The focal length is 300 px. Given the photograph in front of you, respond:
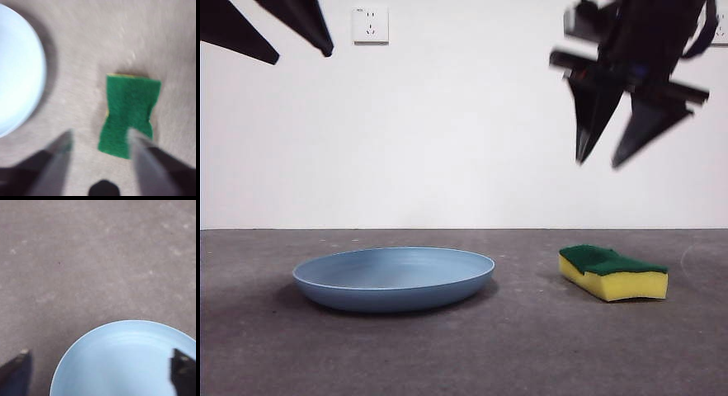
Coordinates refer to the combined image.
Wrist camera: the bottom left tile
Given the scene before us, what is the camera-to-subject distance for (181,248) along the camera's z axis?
0.55m

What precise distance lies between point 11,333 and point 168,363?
214 mm

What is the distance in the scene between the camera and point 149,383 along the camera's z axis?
1.193ft

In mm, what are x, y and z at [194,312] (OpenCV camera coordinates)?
(144, 21, 449)

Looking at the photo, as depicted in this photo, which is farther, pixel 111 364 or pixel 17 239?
pixel 17 239

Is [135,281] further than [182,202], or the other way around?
[182,202]

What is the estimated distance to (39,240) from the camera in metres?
0.56

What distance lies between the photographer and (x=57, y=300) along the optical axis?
46.1 cm

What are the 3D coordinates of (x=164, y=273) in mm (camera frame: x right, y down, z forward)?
(112, -42, 507)

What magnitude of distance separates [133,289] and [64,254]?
0.14m

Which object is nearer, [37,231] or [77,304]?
[77,304]

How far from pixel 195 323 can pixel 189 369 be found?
1.128 feet

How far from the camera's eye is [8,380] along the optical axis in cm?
10.2

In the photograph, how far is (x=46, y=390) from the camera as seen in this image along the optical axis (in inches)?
14.16

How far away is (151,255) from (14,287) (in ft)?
0.80

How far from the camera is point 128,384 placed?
36.2cm

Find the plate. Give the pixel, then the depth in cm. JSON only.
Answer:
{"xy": [136, 391], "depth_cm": 35.7}

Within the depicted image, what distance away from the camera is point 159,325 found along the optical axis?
40.1 cm
